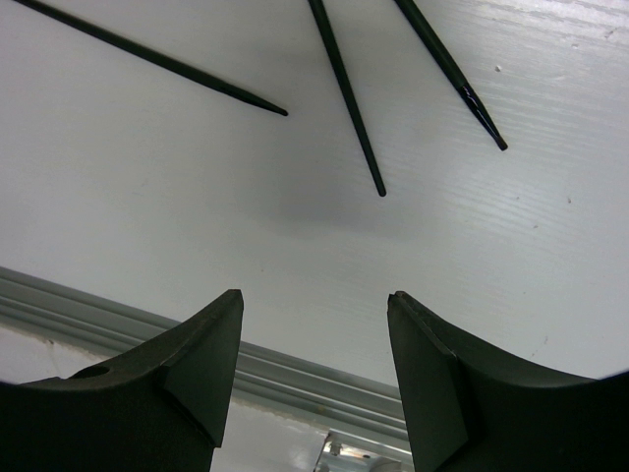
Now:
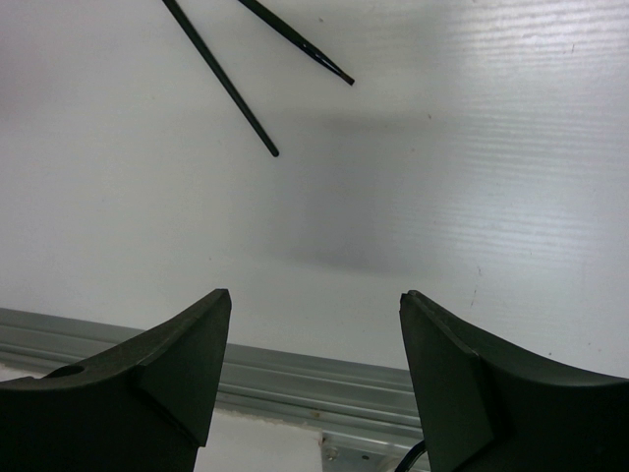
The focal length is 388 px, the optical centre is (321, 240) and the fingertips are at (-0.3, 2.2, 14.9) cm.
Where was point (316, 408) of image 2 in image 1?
[322, 403]
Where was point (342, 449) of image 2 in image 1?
[345, 447]
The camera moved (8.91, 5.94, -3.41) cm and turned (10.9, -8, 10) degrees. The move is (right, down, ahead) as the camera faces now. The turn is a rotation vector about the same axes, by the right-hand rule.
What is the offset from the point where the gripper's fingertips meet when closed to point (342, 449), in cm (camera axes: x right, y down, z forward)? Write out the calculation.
In image 1: (345, 447)
Lens distortion: small
Corrected for the turn = (345, 447) rotated by (-10.9, 8, -10) degrees = (456, 547)
Disparity in x = 456 - 342 = 114 px
Pixels from centre = 456 - 321 = 135 px
Depth = (focal length * move right - pixels from centre * move ahead) / disparity = (388 * 8.91 - 135 * (-3.41)) / 114 = (3457.08 - (-460.35)) / 114 = 3917.43 / 114 = 34.4 cm
Right of the camera: about 1.9 cm
Down from the camera: about 18.7 cm
From the fingertips = (right, down, depth) - fingertips = (1.9, 18.7, 34.4) - (-0.3, 2.2, 14.9) = (2.2, 16.5, 19.5) cm
Between the fingers? no
